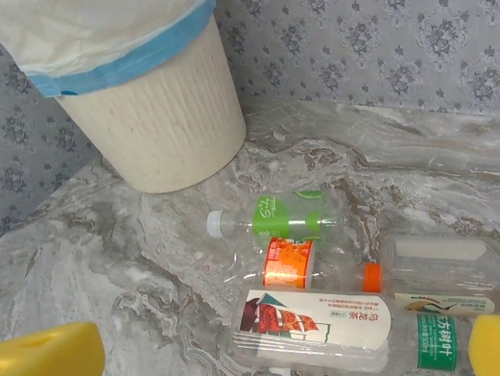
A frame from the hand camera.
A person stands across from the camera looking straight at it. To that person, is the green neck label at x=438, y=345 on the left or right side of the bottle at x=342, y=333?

left

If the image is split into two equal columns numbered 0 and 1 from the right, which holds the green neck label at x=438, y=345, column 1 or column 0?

column 0

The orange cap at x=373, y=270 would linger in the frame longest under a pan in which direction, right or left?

right

